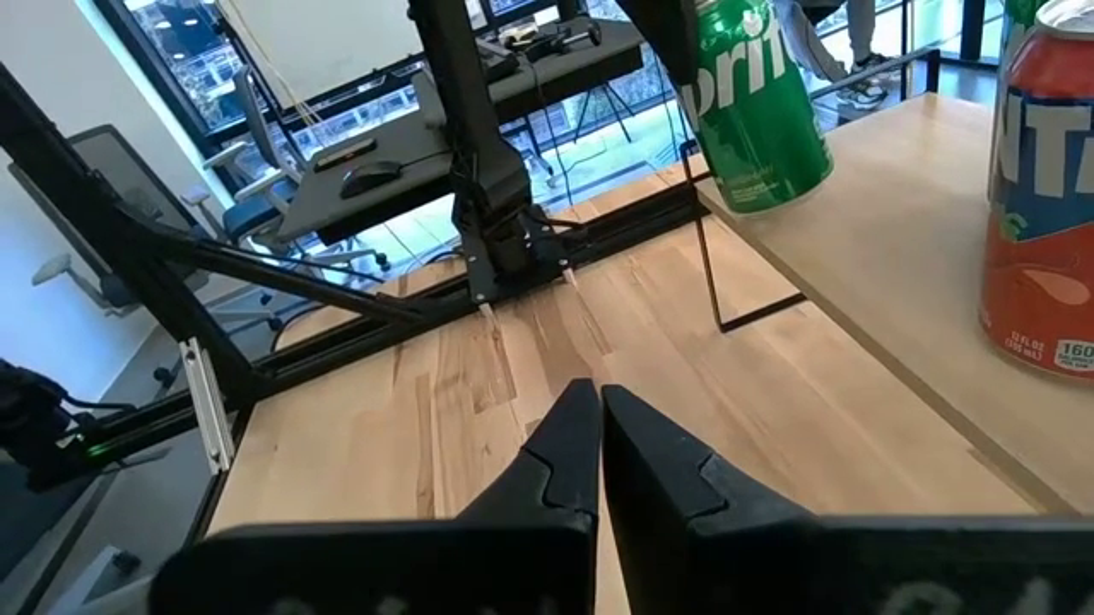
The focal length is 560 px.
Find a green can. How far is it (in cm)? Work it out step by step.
Pixel: (746, 99)
Opposite edges: (692, 120), (800, 79)
Span in pixels = sqrt((800 - 692)^2 + (120 - 79)^2) = 116 px
True span: about 6.0 cm
Distance = focal length * true span / span in pixels = 560 * 6.0 / 116 = 29.0 cm
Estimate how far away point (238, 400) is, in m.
0.66
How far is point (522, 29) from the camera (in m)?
1.23
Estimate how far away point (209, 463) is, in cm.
60.4
